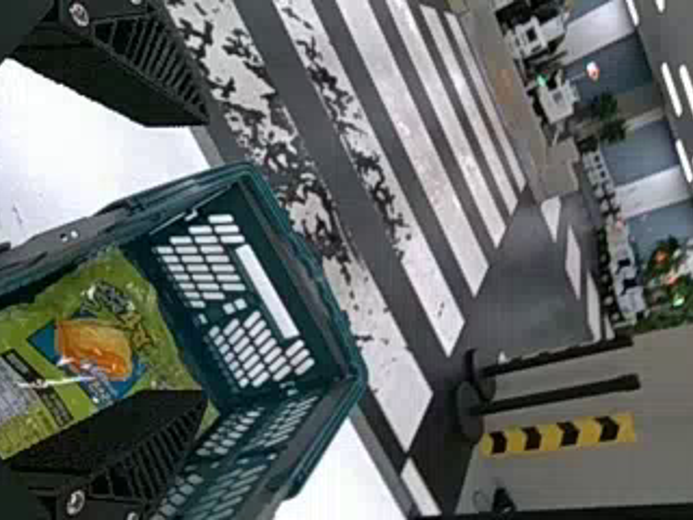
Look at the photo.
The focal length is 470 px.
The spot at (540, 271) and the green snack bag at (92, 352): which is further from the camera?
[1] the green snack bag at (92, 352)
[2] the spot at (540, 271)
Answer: 2
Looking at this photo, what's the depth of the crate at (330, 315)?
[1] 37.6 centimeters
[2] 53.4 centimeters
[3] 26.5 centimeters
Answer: 1
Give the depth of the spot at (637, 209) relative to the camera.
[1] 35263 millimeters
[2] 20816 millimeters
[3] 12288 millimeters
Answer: 3
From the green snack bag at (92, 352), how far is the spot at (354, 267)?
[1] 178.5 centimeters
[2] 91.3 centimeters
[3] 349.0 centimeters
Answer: 1
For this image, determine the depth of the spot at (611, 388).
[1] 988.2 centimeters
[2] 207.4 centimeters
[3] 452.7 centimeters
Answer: 2
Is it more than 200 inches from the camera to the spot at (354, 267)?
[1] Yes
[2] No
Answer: 2
